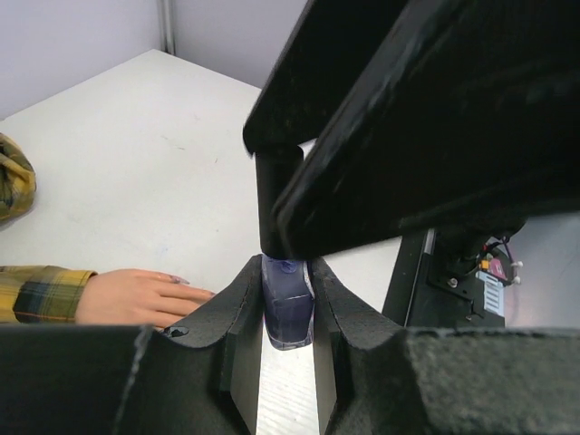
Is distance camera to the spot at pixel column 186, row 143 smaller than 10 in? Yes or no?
no
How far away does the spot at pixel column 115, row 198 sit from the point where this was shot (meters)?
Maybe 0.530 m.
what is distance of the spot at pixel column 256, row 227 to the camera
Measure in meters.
Somewhere near 0.543 m.
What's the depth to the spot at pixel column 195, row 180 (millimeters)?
The camera is 585 mm from the spot at pixel column 195, row 180.
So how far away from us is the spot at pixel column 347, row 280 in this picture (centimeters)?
50.7 cm.
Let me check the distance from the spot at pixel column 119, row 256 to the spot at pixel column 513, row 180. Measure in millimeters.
Just about 487 mm.
